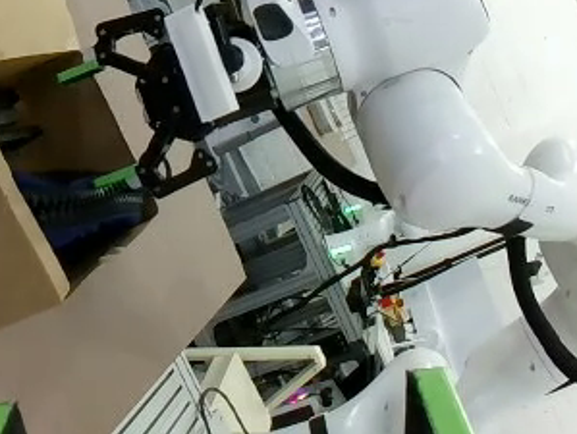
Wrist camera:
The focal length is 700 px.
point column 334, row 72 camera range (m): 0.525
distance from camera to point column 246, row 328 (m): 2.857
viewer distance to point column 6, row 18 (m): 0.520
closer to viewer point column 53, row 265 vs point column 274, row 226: point column 53, row 265
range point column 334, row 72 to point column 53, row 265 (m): 0.253
